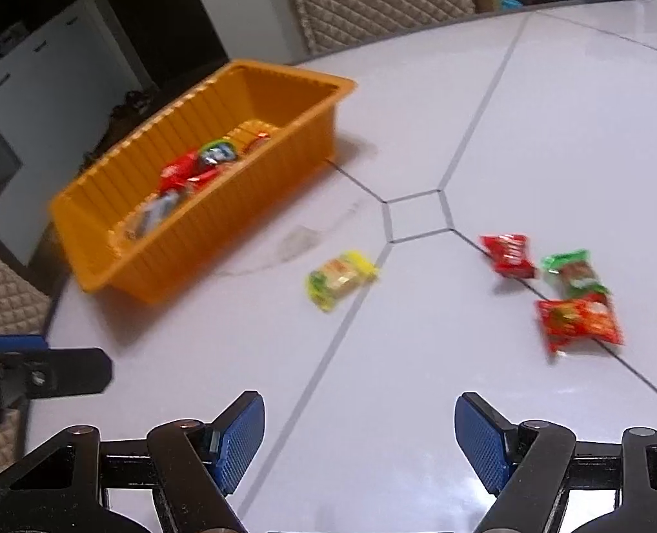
- Does the gap between the lens and the red snack near [579, 324] exceed 40 cm?
- no
- Depth reading at the spot at [506, 231]? Tell me briefly.
- Somewhere near 31.7 cm.
- Tell me the depth offset from the spot at [340, 512] to the spot at [5, 219]. Tell me briefly.
- The spot at [5, 219] is 162.4 cm farther back.
- is the camera less than 97 cm away from the spot at [44, 29]
- no
- how far away is the spot at [305, 9] from the camera in this shot
Tell me briefly.
- About 108.2 cm.
- What depth would a depth sensor at the camera report for the spot at [172, 271]? Tell me briefly.
- The camera is 37.9 cm from the spot at [172, 271].
- camera to the spot at [64, 281] distance pls
Tell me briefly.
- It's roughly 47.3 cm from the lens.
